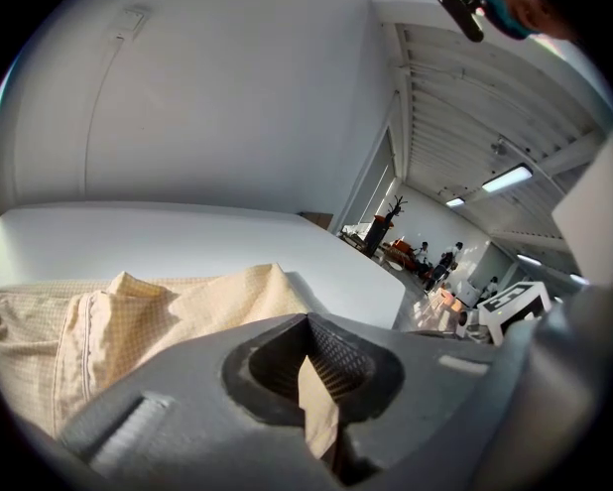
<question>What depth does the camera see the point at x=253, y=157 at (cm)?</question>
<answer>Around 56.3 cm</answer>
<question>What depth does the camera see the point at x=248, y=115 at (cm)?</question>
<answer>Around 43.6 cm</answer>
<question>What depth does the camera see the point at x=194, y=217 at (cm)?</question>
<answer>Around 34.9 cm</answer>
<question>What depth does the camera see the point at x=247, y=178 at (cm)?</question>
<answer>Around 59.9 cm</answer>
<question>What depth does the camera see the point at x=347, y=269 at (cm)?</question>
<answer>Around 43.5 cm</answer>
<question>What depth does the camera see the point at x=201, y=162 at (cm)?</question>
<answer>Around 42.0 cm</answer>
